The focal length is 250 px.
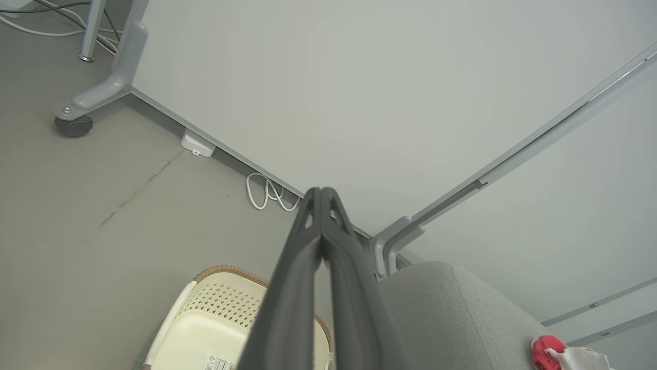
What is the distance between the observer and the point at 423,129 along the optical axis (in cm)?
70.9

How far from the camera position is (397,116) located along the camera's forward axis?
688 mm

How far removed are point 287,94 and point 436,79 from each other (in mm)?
383

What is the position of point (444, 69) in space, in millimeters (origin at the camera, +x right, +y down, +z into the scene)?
(286, -265, 615)

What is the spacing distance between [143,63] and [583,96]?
3.809 feet

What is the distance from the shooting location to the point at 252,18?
1.846ft

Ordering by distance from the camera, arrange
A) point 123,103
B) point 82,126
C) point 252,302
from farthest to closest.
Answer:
point 123,103
point 82,126
point 252,302

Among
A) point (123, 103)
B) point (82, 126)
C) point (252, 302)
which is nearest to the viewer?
point (252, 302)

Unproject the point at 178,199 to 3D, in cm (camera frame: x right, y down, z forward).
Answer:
(-38.2, 5.9, 62.9)

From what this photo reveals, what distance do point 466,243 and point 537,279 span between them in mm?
478

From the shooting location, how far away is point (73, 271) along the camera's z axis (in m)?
0.404

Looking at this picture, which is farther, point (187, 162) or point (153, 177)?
point (187, 162)

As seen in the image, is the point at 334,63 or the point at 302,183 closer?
the point at 334,63

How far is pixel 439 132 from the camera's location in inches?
28.08

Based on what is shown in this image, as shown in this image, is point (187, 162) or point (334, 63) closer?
point (334, 63)

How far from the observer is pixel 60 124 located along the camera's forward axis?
0.515 metres

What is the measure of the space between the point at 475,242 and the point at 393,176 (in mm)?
488

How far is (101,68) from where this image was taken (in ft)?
2.392

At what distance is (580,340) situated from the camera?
1173 millimetres

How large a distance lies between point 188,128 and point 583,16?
40.78 inches

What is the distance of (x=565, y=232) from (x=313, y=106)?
1.068m

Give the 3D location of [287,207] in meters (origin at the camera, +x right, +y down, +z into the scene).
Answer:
(-0.146, 0.112, 0.882)

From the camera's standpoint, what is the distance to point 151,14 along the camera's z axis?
0.558m
